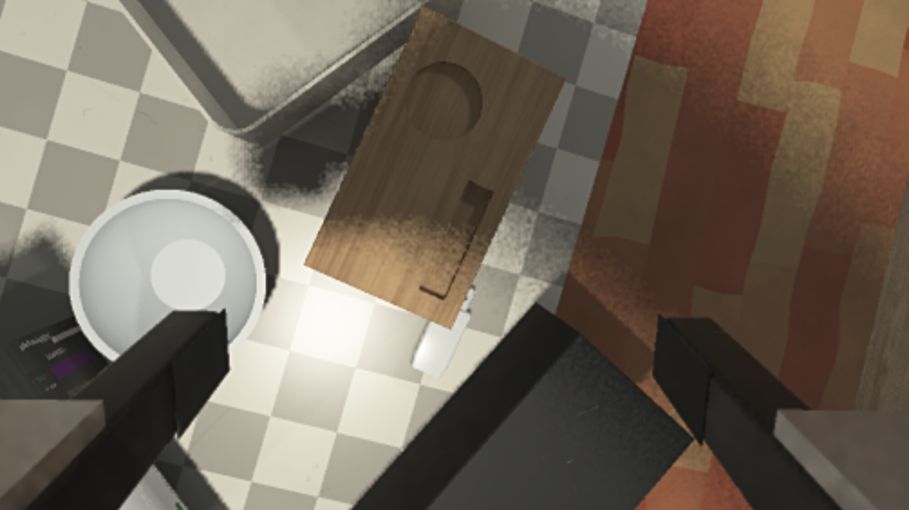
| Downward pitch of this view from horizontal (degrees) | 81 |
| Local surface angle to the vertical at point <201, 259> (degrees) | 90 |
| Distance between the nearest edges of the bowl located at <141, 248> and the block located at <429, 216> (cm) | 2.3 |
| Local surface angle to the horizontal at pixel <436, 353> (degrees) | 0 |
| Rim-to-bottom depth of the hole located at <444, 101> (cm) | 0.3 |
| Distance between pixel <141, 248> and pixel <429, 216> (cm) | 14.5 |
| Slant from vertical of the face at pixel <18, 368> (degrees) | 0 |
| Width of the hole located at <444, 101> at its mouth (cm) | 3.0 |
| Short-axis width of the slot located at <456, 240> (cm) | 1.1 |
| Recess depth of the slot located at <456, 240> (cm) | 0.5 |
